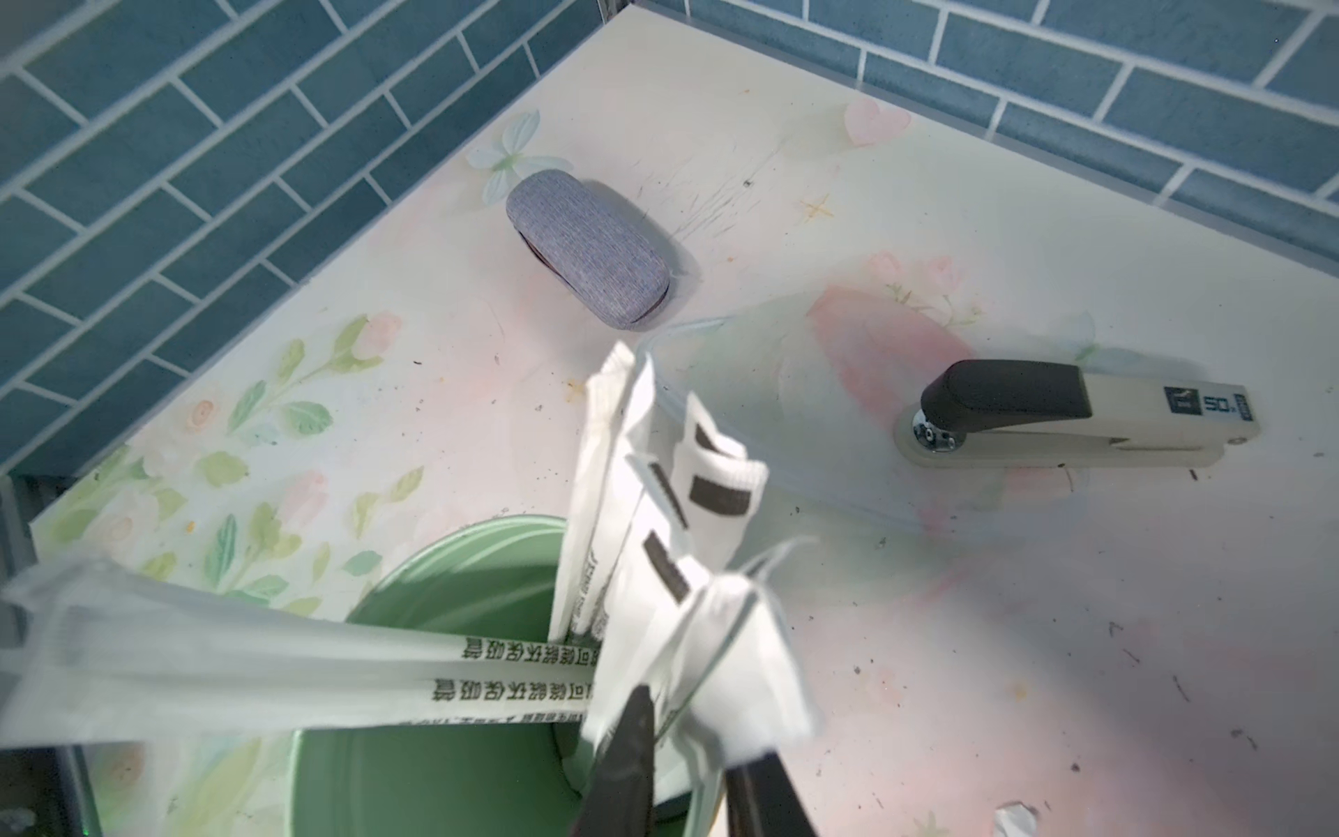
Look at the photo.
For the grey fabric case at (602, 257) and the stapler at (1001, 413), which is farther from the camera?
The grey fabric case.
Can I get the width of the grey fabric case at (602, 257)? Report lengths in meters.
0.058 meters.
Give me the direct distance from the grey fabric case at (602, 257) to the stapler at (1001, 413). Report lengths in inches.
10.0 inches.
